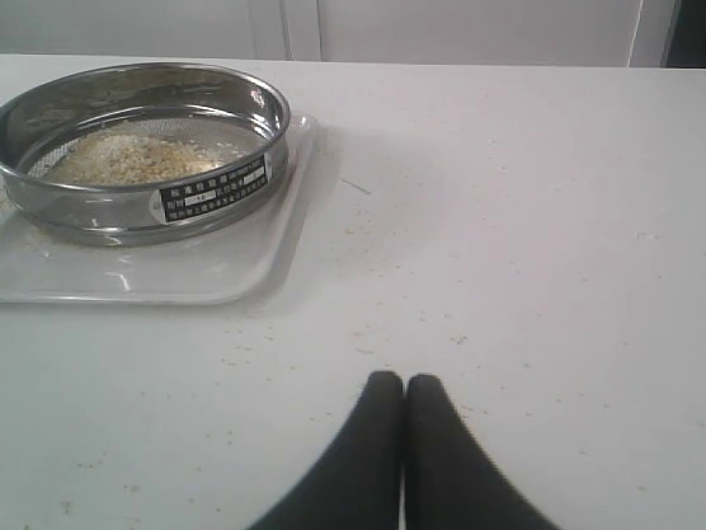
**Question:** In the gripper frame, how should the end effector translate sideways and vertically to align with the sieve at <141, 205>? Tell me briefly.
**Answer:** Shift 16.2 cm left and 3.8 cm down.

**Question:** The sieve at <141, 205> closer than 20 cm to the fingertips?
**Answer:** no

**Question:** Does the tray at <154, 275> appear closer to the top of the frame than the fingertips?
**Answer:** Yes.

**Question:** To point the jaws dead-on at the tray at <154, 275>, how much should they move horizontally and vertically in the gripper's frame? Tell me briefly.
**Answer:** Go 15.7 cm left and 8.3 cm down.

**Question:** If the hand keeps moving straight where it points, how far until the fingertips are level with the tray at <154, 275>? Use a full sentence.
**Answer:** The fingertips would draw even with the tray at <154, 275> after a forward move of 27.5 cm.

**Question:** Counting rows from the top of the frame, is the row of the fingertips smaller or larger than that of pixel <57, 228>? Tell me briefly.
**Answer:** The row number is larger for the fingertips.

